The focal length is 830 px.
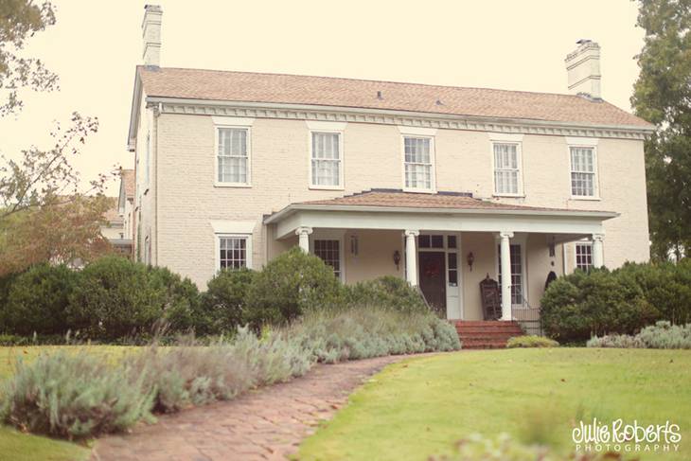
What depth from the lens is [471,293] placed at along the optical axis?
25469mm

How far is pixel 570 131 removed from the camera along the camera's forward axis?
88.7ft

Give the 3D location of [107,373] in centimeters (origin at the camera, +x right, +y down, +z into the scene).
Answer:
(-248, 149, 869)

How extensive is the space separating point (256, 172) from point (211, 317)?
4.95 meters

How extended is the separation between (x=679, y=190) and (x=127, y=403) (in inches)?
1134

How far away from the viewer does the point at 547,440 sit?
3848mm

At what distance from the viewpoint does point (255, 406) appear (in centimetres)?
940

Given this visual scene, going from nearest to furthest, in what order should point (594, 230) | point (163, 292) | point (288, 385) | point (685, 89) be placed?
point (288, 385), point (163, 292), point (594, 230), point (685, 89)

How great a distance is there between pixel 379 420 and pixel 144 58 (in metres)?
20.9

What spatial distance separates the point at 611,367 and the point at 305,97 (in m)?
15.4

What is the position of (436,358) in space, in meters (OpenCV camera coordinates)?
(1.59, 2.23, 14.57)

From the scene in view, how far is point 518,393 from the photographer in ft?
31.8

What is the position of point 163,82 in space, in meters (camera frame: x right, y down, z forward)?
(-5.33, -4.32, 24.42)

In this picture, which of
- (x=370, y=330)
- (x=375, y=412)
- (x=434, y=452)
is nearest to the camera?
(x=434, y=452)

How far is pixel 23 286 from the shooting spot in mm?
19359

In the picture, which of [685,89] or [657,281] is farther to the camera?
[685,89]

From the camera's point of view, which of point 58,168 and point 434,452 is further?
point 58,168

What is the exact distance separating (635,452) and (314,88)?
20.4 meters

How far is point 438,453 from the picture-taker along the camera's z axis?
696 centimetres

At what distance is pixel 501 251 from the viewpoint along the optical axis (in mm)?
23828

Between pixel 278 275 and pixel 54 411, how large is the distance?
11.1 m

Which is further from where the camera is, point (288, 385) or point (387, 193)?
point (387, 193)

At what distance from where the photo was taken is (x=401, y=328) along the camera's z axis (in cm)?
1742
